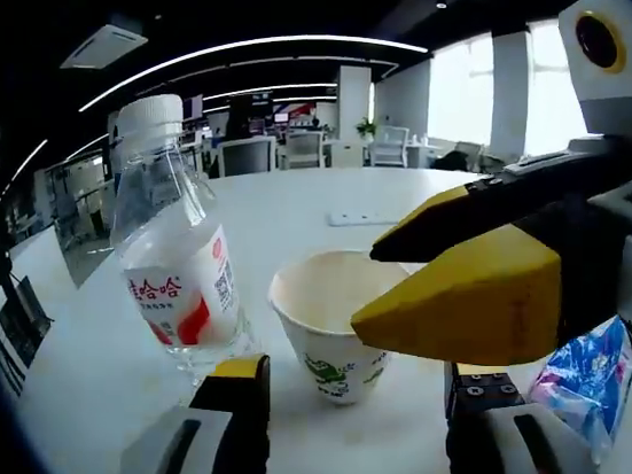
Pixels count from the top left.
Is it the case that point [493, 149] is closer to the camera than point [263, 96]?
Answer:
yes
What is the distance between the camera and point [324, 367]?
Answer:
10 centimetres
the depth at point [536, 115]?
Answer:
155 centimetres
Which is the far one, point [224, 145] or point [423, 113]?
Answer:
point [423, 113]
What depth would a depth sensor at the camera report for point [361, 350]?
Answer:
10 centimetres
What's the length of the vector from point [361, 350] to point [536, 115]?
Answer:
305 centimetres
What distance is there between point [423, 113] and point [263, 96]?
Answer:
294 centimetres
